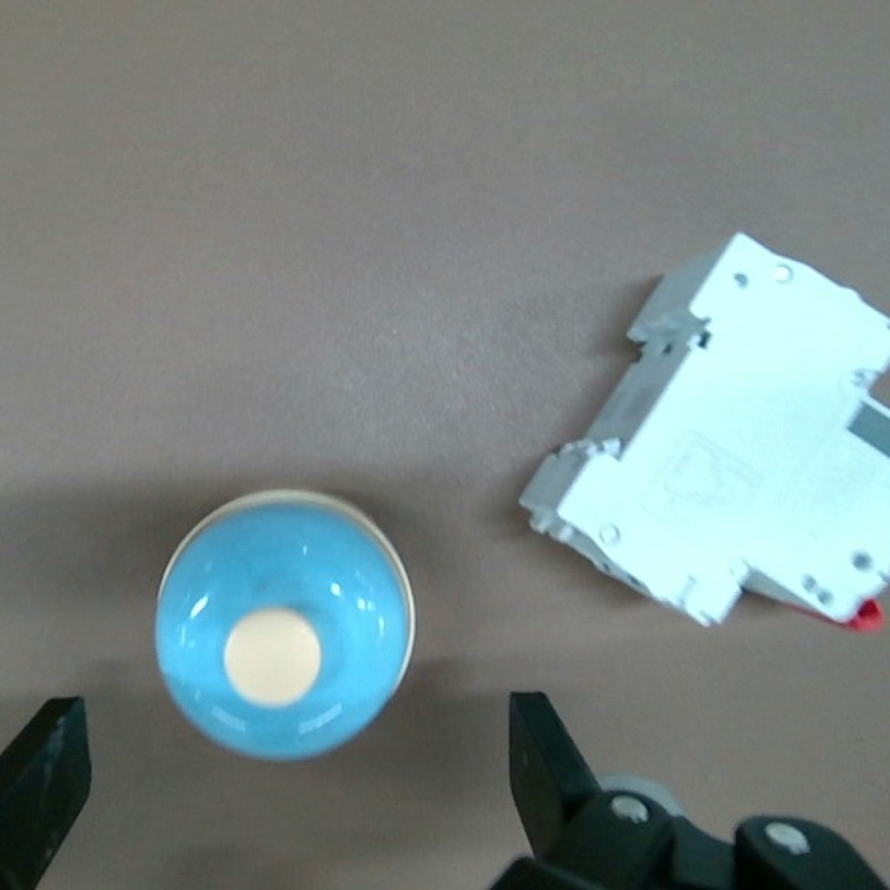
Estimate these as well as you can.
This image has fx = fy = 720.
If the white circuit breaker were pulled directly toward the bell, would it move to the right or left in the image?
left
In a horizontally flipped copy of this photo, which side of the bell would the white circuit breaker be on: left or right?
left
